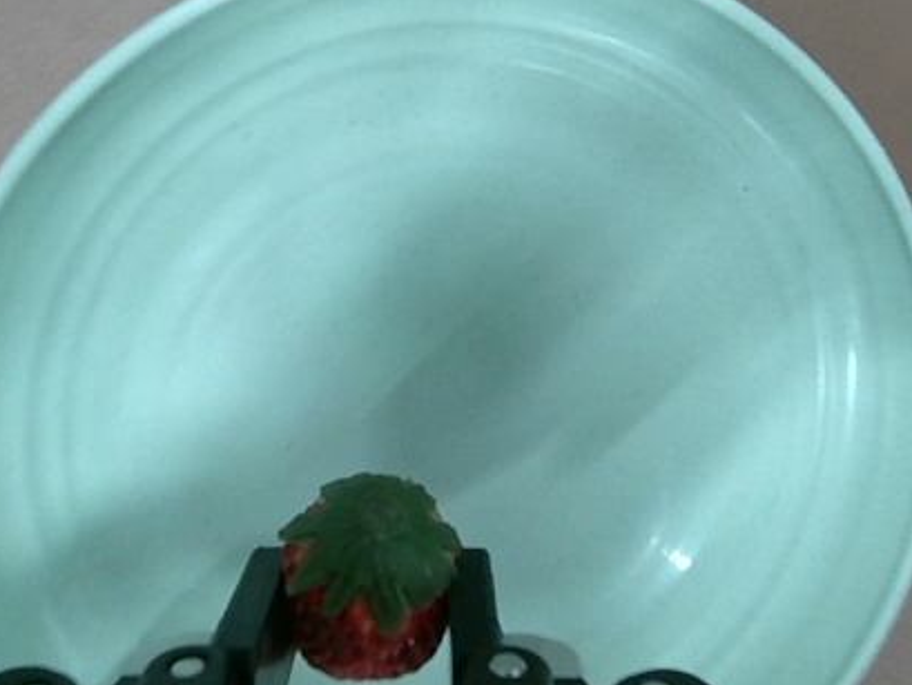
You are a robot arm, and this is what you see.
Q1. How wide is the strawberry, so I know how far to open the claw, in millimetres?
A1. 28 mm.

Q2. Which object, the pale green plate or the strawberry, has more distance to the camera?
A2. The pale green plate.

